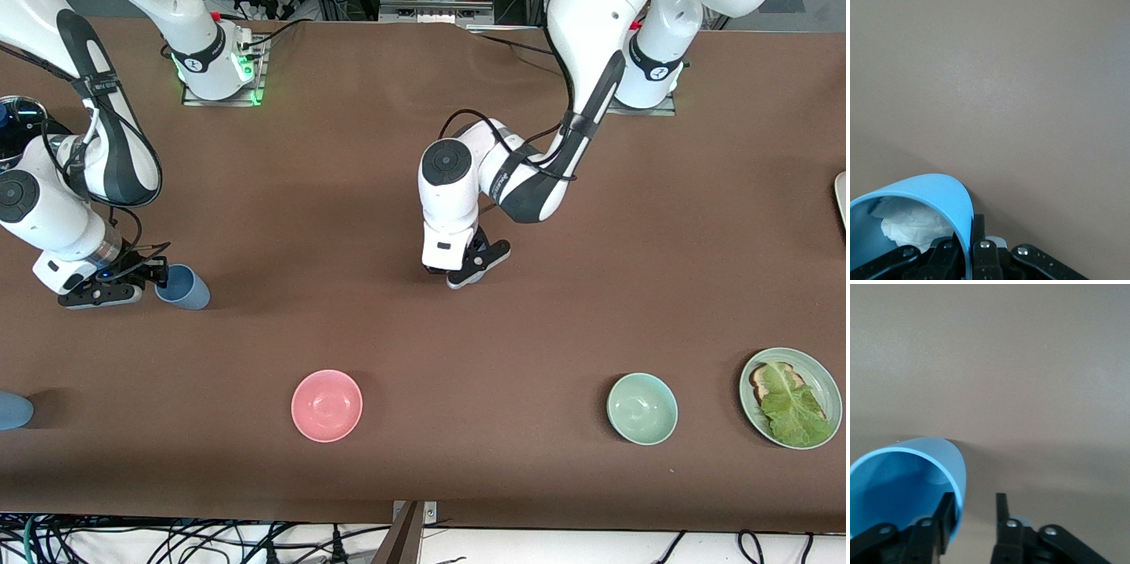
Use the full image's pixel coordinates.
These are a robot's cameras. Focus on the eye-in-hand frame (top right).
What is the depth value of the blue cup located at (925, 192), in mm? Approximately 139 millimeters.
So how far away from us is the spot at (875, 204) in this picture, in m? It's roughly 0.161 meters from the lens.
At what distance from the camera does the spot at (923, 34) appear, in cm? 23.8 centimeters or so.
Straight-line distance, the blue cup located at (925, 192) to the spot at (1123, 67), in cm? Estimated: 22.6 centimeters.
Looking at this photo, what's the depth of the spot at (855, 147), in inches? Its depth is about 9.4 inches.
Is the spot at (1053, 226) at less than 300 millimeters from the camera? yes
